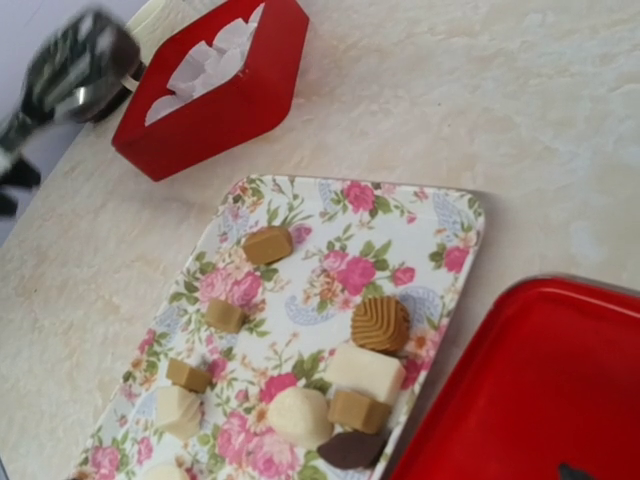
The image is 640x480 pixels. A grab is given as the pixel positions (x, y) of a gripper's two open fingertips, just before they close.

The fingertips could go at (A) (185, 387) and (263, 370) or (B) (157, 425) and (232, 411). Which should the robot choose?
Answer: B

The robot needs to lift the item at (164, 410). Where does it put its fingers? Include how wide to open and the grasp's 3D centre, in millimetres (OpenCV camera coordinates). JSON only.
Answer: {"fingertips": [[161, 438], [225, 399]], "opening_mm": 55, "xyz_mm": [-75, 109, 296]}

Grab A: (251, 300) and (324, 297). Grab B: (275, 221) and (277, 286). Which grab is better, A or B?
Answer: B

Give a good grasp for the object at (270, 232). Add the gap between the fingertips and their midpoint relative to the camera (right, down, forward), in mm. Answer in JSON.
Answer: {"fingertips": [[269, 287], [280, 221]], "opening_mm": 52, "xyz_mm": [-27, 9, 336]}

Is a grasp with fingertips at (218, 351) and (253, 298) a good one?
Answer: Yes

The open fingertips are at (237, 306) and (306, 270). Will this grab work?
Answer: No

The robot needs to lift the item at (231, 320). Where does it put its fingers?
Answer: [[218, 352], [253, 297]]

